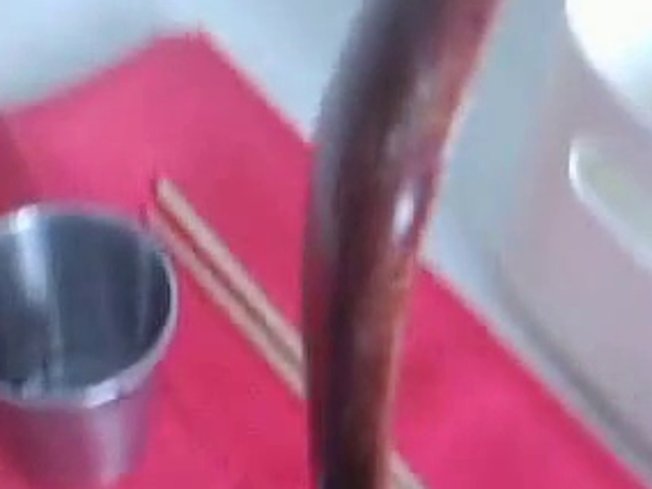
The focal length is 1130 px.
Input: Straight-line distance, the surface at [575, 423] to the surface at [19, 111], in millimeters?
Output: It comes to 282 mm.
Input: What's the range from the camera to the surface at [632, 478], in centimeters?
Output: It's 44.4 cm away.
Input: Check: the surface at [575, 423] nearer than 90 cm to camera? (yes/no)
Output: Yes.
